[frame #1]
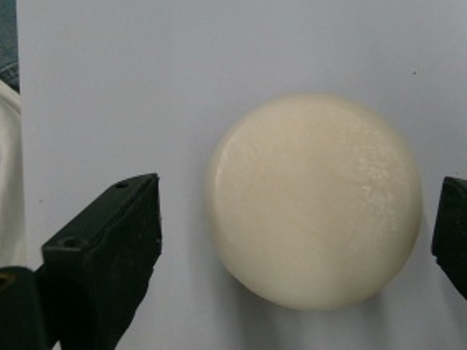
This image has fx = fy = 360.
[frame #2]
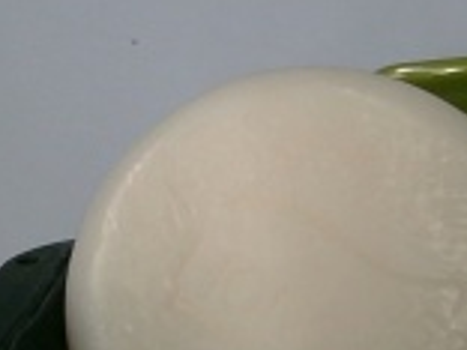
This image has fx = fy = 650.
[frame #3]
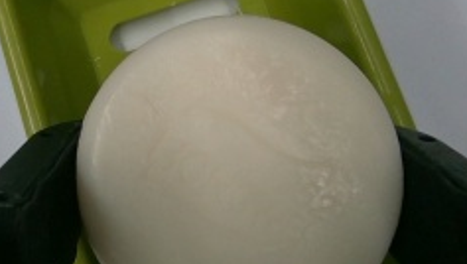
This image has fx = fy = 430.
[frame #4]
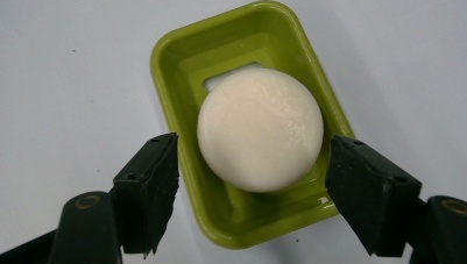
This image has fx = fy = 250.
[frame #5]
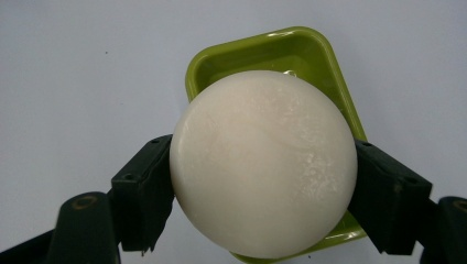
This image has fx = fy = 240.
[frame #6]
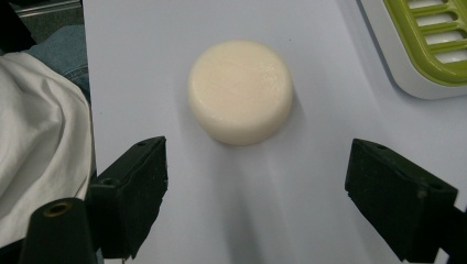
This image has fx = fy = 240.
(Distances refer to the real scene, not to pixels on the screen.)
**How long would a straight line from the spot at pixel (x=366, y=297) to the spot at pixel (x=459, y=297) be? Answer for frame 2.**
It's about 0.9 cm.

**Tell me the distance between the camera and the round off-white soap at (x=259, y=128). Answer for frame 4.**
Close to 12.2 cm.

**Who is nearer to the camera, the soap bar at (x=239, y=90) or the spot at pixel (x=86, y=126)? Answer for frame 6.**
Closer: the soap bar at (x=239, y=90)

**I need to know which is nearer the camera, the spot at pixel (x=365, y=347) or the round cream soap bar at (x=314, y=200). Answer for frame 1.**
the round cream soap bar at (x=314, y=200)

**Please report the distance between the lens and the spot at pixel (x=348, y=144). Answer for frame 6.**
About 16.4 cm.

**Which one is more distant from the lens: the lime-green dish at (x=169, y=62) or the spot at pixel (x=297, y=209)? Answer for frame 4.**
the lime-green dish at (x=169, y=62)

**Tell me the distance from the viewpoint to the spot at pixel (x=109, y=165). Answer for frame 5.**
It's 17.0 cm away.

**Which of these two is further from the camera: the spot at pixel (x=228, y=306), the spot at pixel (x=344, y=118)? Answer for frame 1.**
The farther one is the spot at pixel (x=228, y=306).

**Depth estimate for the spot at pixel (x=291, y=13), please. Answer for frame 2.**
Depth: 24.3 cm.

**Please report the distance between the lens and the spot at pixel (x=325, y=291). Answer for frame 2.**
About 6.2 cm.

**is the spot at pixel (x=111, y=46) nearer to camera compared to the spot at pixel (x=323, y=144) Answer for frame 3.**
no

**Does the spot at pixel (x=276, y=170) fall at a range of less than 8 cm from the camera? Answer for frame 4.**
no

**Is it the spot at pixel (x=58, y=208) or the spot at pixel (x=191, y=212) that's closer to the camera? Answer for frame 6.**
That would be the spot at pixel (x=58, y=208).

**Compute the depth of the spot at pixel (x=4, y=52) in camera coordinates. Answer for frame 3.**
The depth is 10.5 cm.

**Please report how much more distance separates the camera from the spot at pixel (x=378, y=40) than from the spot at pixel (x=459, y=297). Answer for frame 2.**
Around 17.6 cm deeper.

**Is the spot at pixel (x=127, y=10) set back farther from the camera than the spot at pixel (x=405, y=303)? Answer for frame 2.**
yes

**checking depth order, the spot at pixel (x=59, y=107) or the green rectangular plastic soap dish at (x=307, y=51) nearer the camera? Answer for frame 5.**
The green rectangular plastic soap dish at (x=307, y=51) is nearer.

